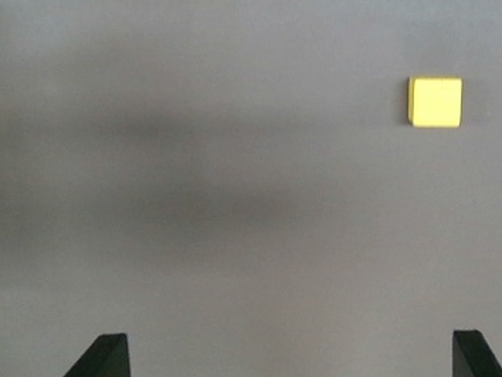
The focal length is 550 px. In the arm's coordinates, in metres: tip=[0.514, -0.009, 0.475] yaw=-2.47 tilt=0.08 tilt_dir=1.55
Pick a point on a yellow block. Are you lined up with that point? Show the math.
Yellow block: at (436, 97)
Where the gripper would land: (336, 120)
Error right in the picture ≈ 0.106 m
Error up in the picture ≈ 0.031 m
Picture right, in the arm's axes = (cos(yaw), sin(yaw)) = (cos(-2.47), sin(-2.47)) = (-0.783, -0.622)
Picture up, in the arm's axes = (-sin(yaw), cos(yaw)) = (0.622, -0.783)
Move = error right * picture right + error up * picture up = 0.106 * (-0.783, -0.622) + 0.031 * (0.622, -0.783) = (-0.064, -0.090) m
Target = tip + move = (0.514, -0.009) + (-0.064, -0.090) = (0.450, -0.099) m
Distance to move = sqrt((-0.064)^2 + (-0.090)^2) = 0.110 m
Lined up (within 0.02 m)? 0.110 >= 0.02, so no
